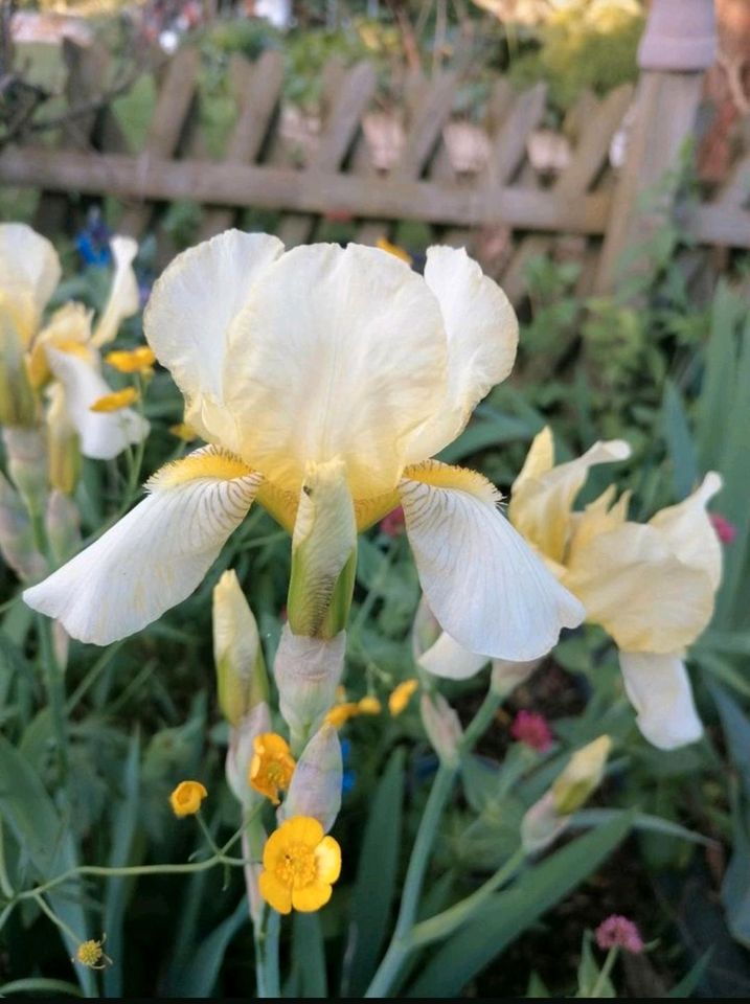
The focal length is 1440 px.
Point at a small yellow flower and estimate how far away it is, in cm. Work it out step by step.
Location: (299, 866)
Opposite edges: (289, 912), (310, 816)
Apparent span = √((310 - 289)² + (912 - 816)²) = 98 px
Physical span ≈ 2.1 cm
Distance from the camera = focal length · physical span / apparent span = 1440 · 2.1 / 98 = 30.9 cm
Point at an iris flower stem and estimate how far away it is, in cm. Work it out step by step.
Location: (424, 857)
Opposite edges: (384, 995), (491, 689)
Apparent span = √((491 - 384)² + (995 - 689)²) = 324 px
Physical span ≈ 8.6 cm
Distance from the camera = focal length · physical span / apparent span = 1440 · 8.6 / 324 = 38.2 cm
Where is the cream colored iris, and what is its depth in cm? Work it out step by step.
Location: (326, 411)
Opposite edges: (25, 595), (464, 424)
Apparent span = √((464 - 25)² + (595 - 424)²) = 471 px
Physical span ≈ 9.6 cm
Distance from the camera = focal length · physical span / apparent span = 1440 · 9.6 / 471 = 29.4 cm
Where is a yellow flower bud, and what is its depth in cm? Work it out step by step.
Location: (322, 554)
Opposite edges: (316, 636), (333, 460)
Apparent span = √((333 - 316)² + (636 - 460)²) = 177 px
Physical span ≈ 3.5 cm
Distance from the camera = focal length · physical span / apparent span = 1440 · 3.5 / 177 = 28.5 cm
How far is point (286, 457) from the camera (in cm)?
29.9
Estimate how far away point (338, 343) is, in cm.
28.8
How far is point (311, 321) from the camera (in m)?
0.285
